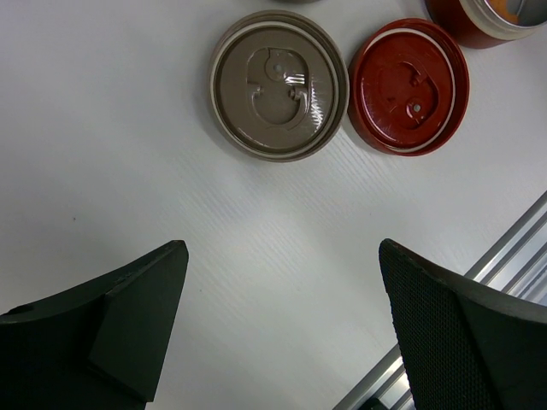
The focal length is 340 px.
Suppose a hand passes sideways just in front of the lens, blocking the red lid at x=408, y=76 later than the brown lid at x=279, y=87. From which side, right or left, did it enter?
left
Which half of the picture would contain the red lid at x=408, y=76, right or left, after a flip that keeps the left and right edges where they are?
right
